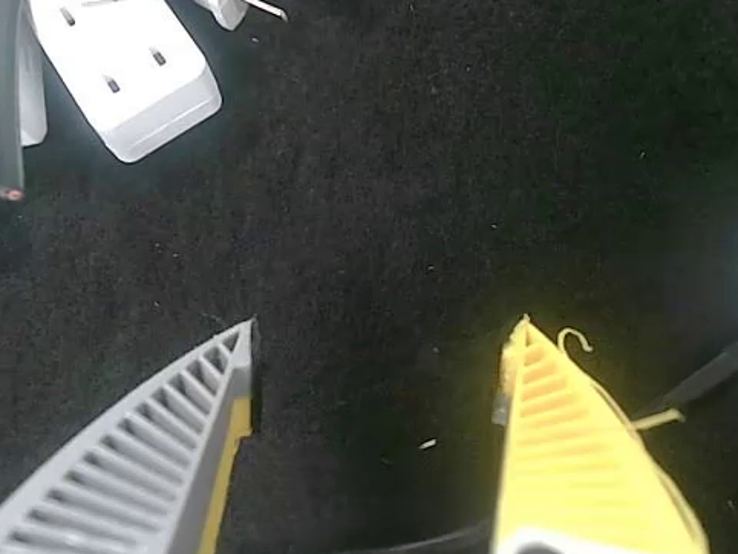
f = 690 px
Input: Less than 0.33 m from the camera: is that where the spot at (574, 273) is?
Output: yes
Input: What's the front-to-back distance from the spot at (529, 507) to the spot at (28, 316), relative to the camera?
Output: 0.070 m
Input: Please compute the straight-line distance between the spot at (26, 423) and the spot at (574, 273).
Output: 0.132 m
